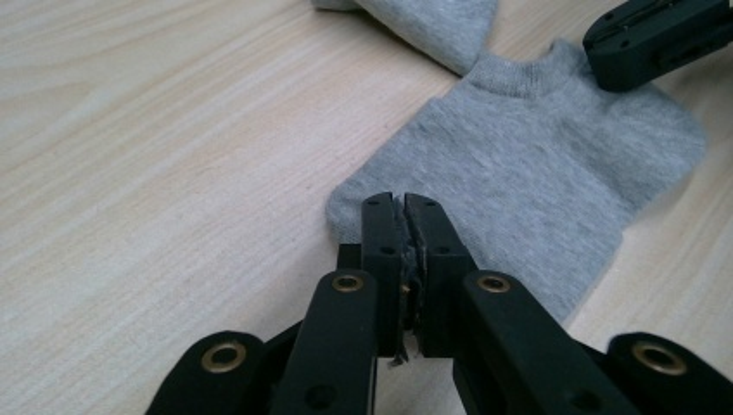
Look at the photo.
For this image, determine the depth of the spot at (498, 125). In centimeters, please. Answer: 14.2
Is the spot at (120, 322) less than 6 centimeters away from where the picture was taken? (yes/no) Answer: no
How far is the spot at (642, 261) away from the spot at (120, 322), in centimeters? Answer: 16.2
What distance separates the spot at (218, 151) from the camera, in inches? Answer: 5.1
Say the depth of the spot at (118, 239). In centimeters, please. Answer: 11.3
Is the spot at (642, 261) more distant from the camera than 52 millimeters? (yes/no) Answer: yes
